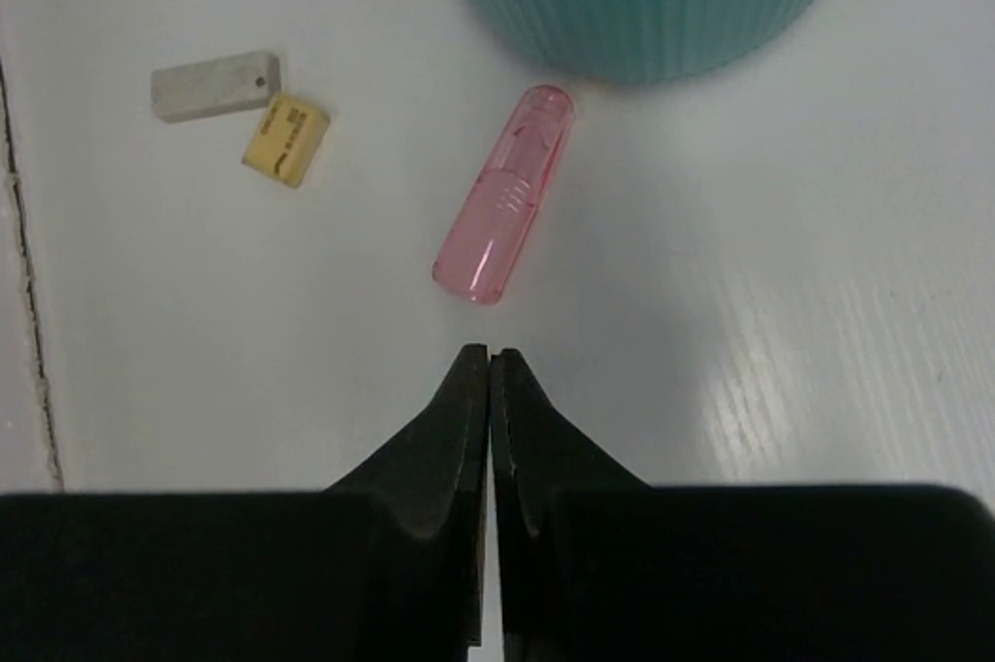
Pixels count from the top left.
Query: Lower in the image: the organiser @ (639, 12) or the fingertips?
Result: The fingertips are lower in the image.
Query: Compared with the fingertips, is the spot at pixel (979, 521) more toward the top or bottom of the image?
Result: The spot at pixel (979, 521) is nearer the bottom of the image than the fingertips.
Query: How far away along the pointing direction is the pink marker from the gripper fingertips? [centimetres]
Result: Something like 11 cm.
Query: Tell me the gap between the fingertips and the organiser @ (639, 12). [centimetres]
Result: I estimate 11 cm.
